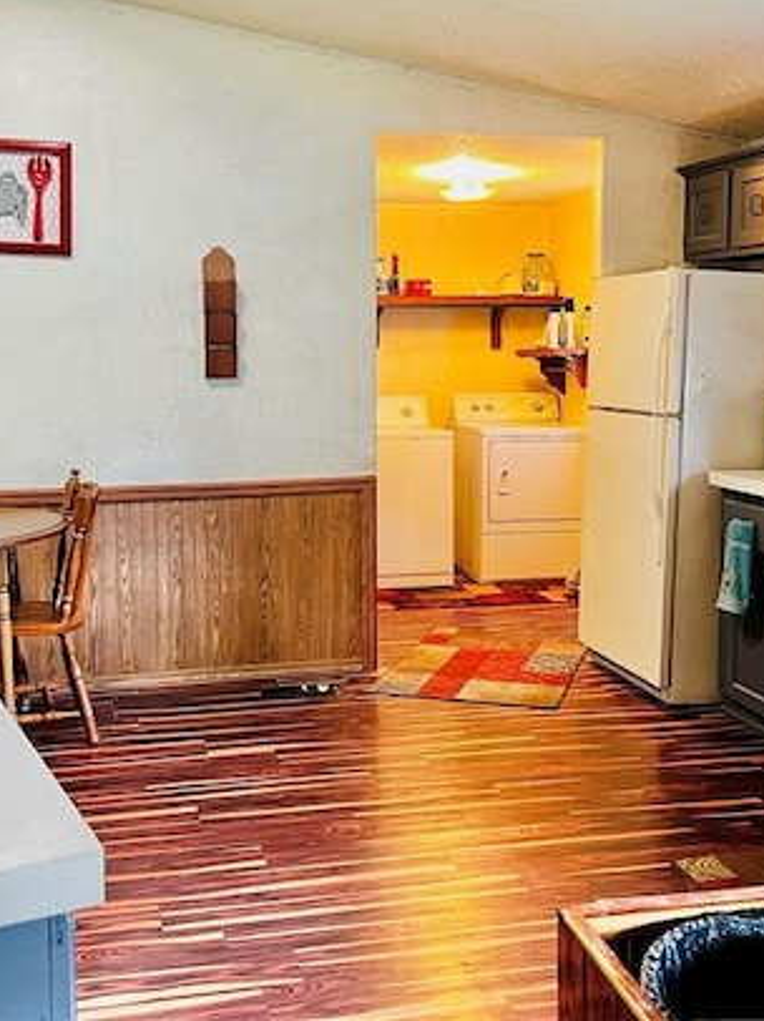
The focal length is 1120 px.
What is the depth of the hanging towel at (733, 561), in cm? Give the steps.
Edges: (743, 518), (731, 615)
True size ≈ 33.3 cm
Size in the image = √((743 - 731)² + (615 - 518)²) = 98 px
Depth = focal length · true size / size in the image = 1120 · 33.3 / 98 = 380.6 cm
